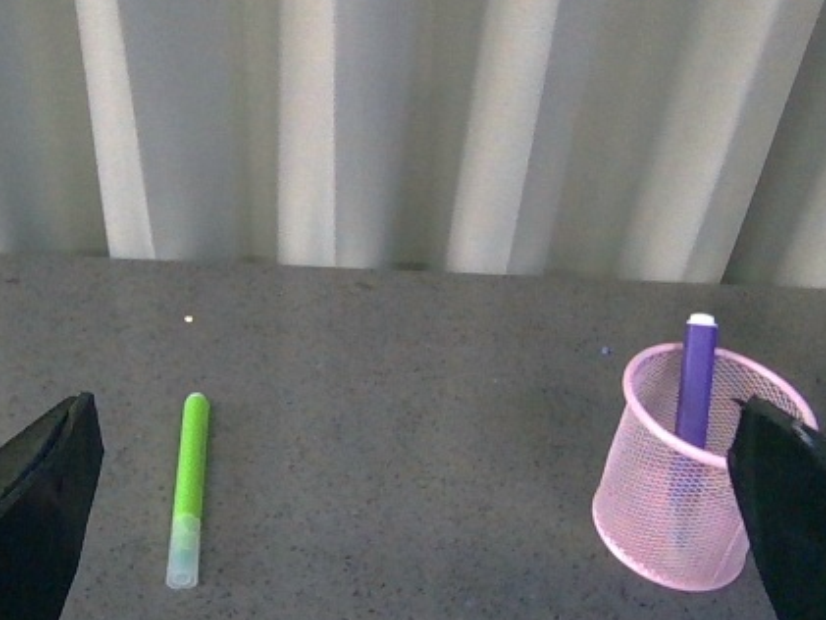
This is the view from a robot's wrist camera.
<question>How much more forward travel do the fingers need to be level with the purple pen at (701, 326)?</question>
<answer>~10.1 in</answer>
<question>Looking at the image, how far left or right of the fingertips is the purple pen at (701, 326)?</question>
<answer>Right by 7.1 in</answer>
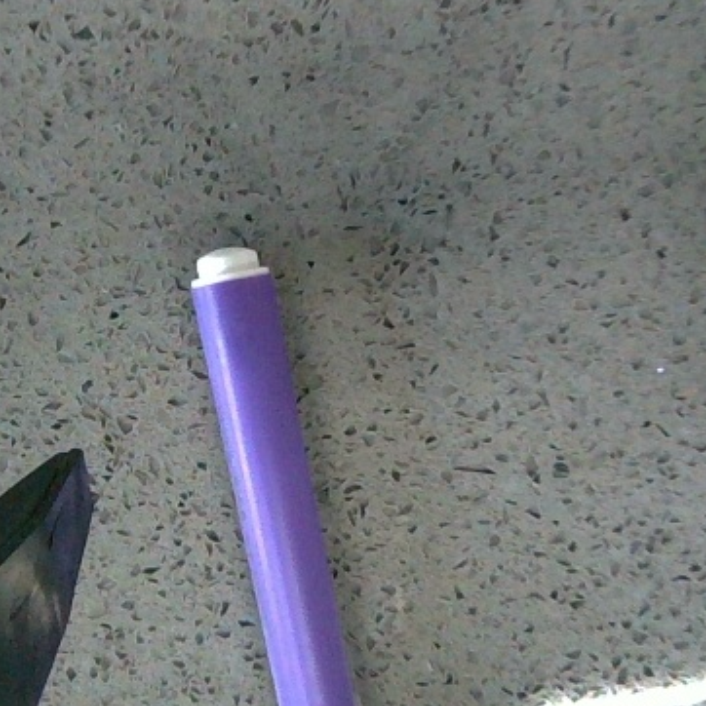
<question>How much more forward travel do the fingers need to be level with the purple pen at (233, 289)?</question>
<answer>~2.0 in</answer>
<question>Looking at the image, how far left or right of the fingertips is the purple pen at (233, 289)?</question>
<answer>Left by 1.0 in</answer>
